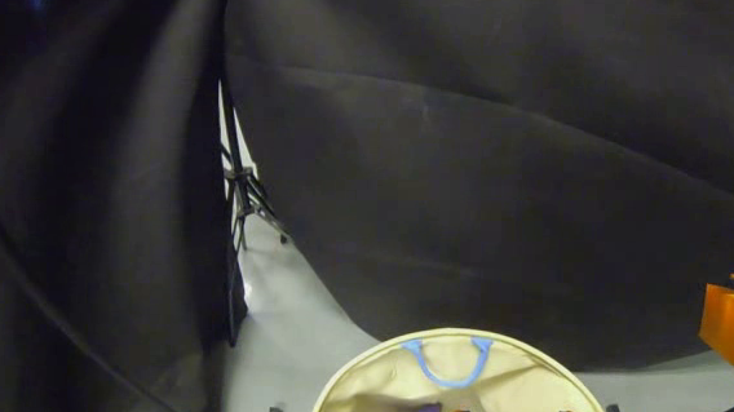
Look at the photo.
(1) Could you estimate how far pixel column 637, row 198 is from the camera in millimeters? Just the number.
Solution: 461
(2) What's the distance from my viewpoint to pixel column 337, row 329 in millimeters? Just the number.
Solution: 964
(3) Estimate depth: pixel column 593, row 240. I need it in millimeters. Just the number.
Solution: 530
(4) What's the depth to pixel column 610, row 402 in millimeters? Just the number.
Solution: 731
(5) Estimate how far from the lens pixel column 315, row 93 is. I need it in millimeters. Just the number.
Solution: 559
